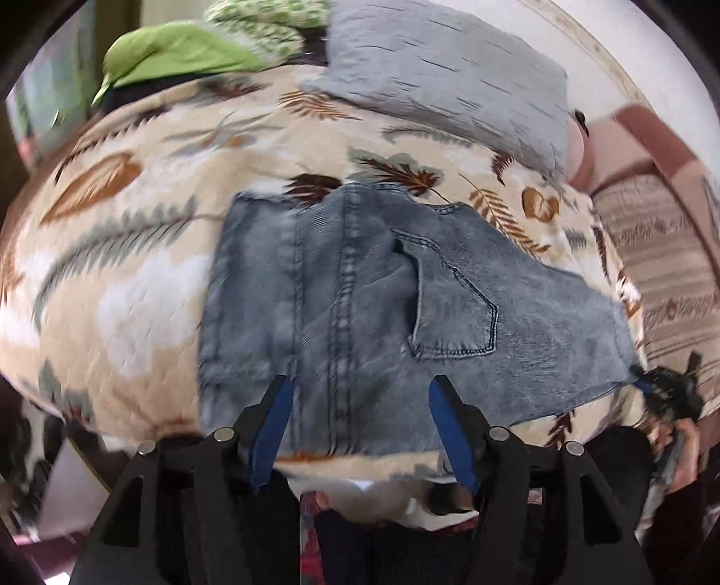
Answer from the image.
What is the true 3D distance from the cream blanket at (135, 279) to the pants at (360, 306), in cm? Round it. 19 centimetres.
What depth would a depth sensor at the camera report for the cream blanket at (135, 279), in cm? Round it. 18 centimetres.
Okay, the point at (166, 434) versus the point at (367, 388): which one's closer to the camera? The point at (367, 388).
